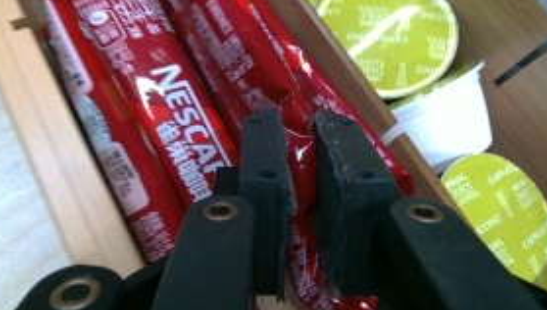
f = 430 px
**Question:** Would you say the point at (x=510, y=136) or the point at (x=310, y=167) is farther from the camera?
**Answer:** The point at (x=510, y=136).

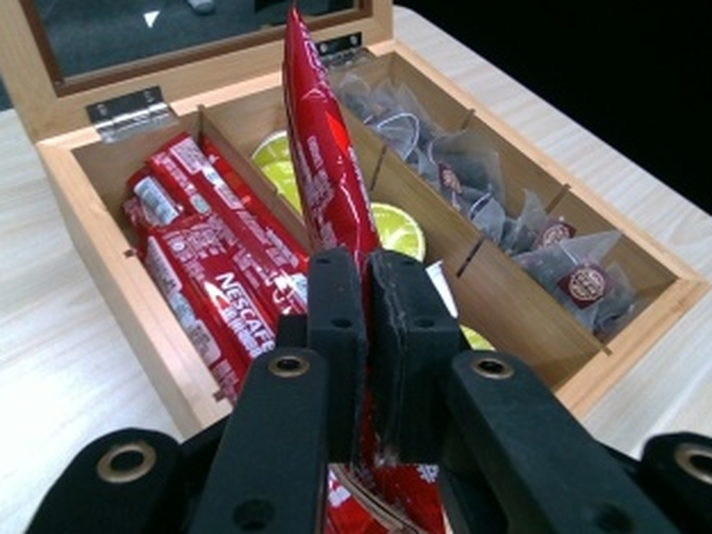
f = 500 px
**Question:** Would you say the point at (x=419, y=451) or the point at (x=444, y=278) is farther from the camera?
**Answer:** The point at (x=444, y=278).

